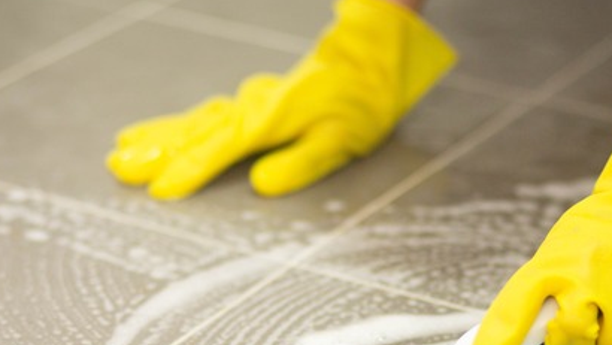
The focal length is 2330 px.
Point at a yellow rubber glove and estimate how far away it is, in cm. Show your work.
Location: (297, 108)
Opposite edges: (127, 182), (444, 42)
Size in pixels = √((444 − 127)² + (182 − 42)²) = 347 px
Physical size ≈ 24.0 cm
Distance = focal length × physical size ÷ size in pixels = 2330 × 24.0 ÷ 347 = 161.2 cm
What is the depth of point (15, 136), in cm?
163.7
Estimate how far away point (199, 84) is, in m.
1.74
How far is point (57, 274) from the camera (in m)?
1.46
